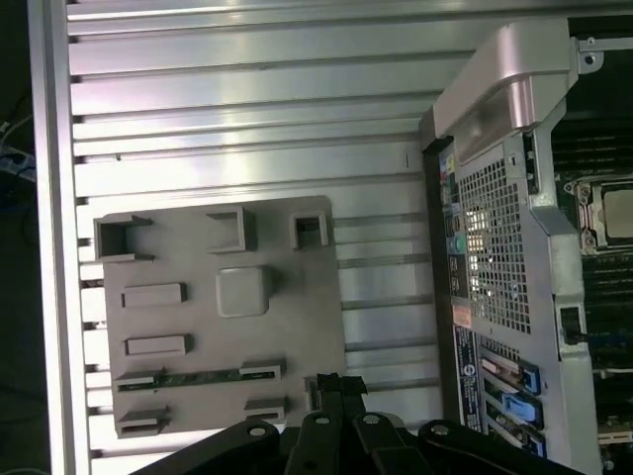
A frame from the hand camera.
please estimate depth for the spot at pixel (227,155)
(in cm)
Depth: 37.7cm.
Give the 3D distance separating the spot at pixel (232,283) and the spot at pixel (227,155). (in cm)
approx 18.8cm
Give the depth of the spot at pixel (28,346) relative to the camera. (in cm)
That's 115.7cm.
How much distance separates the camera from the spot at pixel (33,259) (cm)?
I'd say 116.6cm.
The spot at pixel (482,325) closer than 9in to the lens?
Nope.
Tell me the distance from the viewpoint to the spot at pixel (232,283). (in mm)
Maybe 227mm.
